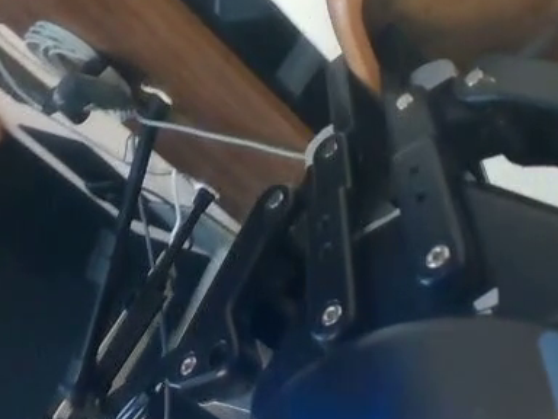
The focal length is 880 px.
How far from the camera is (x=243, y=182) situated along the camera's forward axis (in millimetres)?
1078

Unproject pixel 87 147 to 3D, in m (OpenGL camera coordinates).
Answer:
(-0.316, 0.102, -1.457)

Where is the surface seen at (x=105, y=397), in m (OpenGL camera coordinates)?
(-0.194, -0.211, -0.993)

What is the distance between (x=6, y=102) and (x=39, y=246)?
1483 millimetres

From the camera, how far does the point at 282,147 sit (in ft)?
2.896

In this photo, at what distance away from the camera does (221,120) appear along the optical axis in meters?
0.918

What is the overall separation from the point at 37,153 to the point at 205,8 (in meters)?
1.044

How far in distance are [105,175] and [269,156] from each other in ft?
2.264

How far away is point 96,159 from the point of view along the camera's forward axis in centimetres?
149.4

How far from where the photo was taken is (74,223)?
9.511 feet

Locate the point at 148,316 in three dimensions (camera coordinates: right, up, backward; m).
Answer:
(-0.164, -0.134, -1.111)

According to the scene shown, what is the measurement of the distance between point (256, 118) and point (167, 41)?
0.371 feet

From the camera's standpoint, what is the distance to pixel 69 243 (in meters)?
2.875

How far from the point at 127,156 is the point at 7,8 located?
1.266ft

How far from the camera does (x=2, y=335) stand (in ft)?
9.167

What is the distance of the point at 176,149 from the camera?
1109mm

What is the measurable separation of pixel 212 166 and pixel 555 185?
22.70 inches

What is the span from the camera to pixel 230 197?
1.176 m
